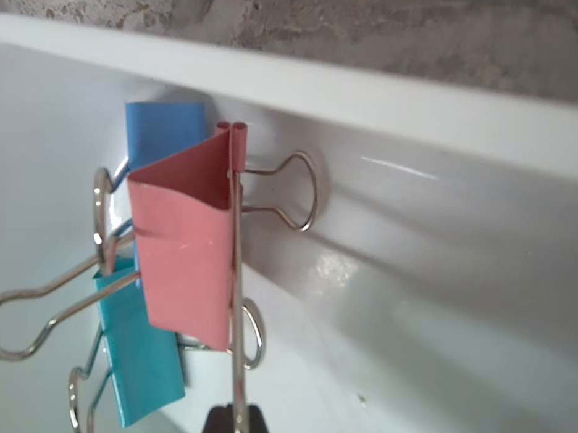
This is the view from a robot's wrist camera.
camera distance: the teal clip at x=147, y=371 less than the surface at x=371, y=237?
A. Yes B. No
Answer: B. No
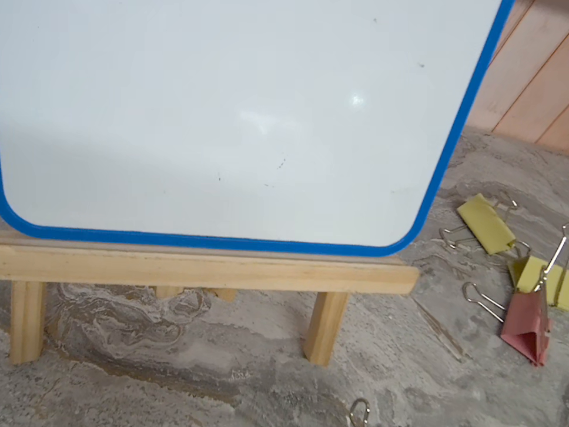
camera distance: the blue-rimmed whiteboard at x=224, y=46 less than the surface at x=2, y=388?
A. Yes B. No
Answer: A. Yes
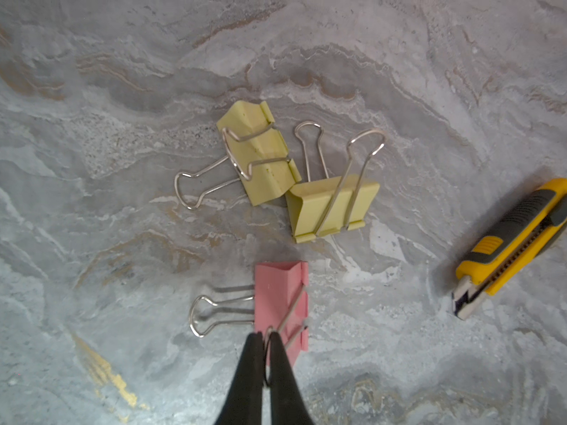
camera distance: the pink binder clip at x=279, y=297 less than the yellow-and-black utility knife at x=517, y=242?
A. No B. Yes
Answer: B. Yes
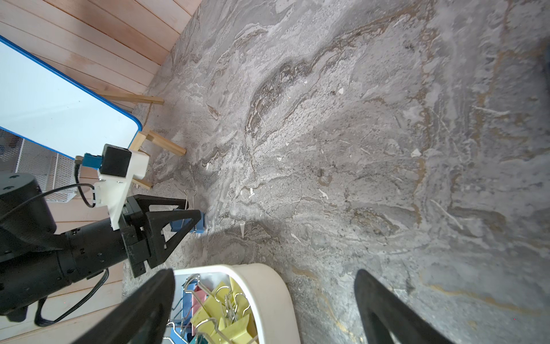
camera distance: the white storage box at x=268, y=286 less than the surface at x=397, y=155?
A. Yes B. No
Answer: B. No
